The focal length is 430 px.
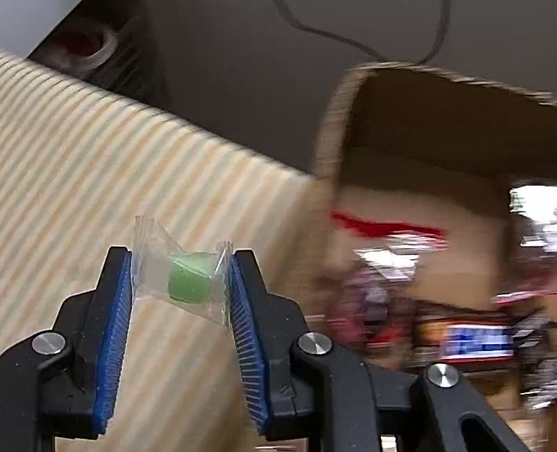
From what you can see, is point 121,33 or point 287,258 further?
point 121,33

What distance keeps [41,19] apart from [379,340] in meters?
0.493

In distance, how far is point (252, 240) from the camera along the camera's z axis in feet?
0.727

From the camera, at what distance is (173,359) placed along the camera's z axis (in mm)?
199

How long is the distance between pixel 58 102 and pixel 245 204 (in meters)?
0.140

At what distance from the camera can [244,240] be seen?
8.73 inches

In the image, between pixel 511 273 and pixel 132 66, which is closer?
pixel 511 273

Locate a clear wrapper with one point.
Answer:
(191, 279)

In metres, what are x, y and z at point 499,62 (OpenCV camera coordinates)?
(0.272, -0.174, 0.442)

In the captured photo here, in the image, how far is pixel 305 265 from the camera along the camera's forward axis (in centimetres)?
15.5

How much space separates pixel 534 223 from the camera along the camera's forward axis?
0.191m

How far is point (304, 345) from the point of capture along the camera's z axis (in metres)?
0.085

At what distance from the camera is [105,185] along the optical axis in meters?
0.227

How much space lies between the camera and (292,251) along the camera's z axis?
0.724 ft

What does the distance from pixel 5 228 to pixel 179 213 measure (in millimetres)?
104

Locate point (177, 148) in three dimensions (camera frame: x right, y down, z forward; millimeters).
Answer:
(-57, -43, 238)

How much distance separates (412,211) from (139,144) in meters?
0.157
